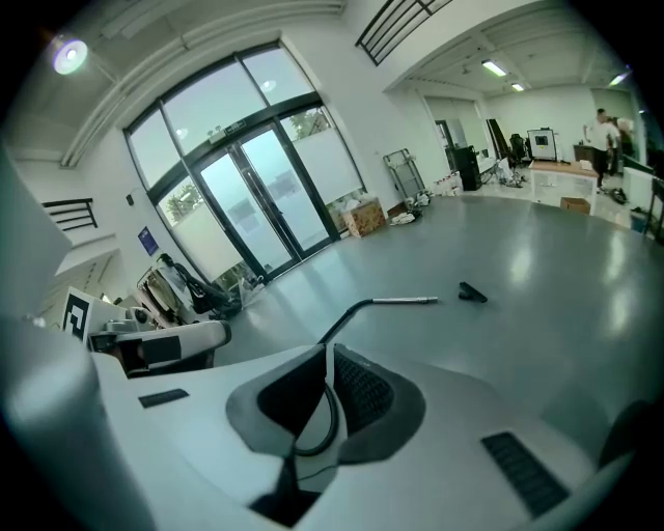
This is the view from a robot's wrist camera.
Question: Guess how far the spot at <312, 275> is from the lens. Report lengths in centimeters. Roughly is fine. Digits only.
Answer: 214

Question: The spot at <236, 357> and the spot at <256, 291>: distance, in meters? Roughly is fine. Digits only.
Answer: 1.33

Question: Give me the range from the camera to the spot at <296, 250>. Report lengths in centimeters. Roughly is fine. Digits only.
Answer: 267

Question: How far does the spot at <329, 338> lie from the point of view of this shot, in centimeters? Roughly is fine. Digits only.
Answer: 111

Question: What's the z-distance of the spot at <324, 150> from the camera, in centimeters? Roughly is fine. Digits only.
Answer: 230

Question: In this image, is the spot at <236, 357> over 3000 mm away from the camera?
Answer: No

